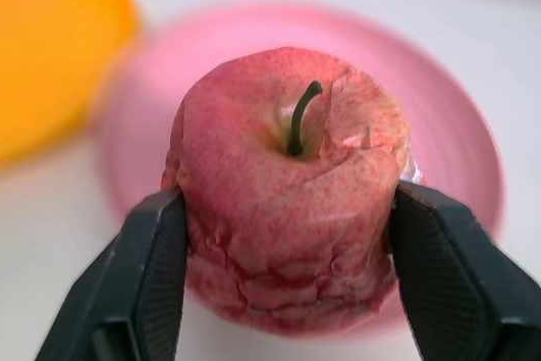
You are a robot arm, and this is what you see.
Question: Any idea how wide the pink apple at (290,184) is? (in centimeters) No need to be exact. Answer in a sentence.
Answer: Side to side, the width of the pink apple at (290,184) is about 5 cm.

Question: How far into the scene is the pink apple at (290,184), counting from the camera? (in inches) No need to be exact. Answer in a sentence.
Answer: The pink apple at (290,184) is at a depth of 3 in.

